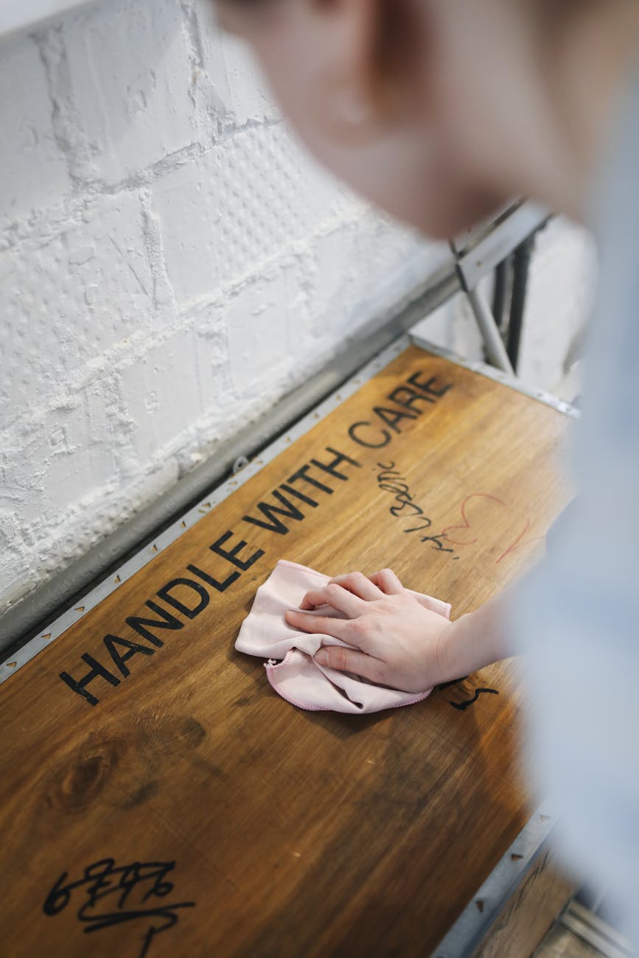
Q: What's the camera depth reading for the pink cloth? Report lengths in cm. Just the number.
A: 118.2
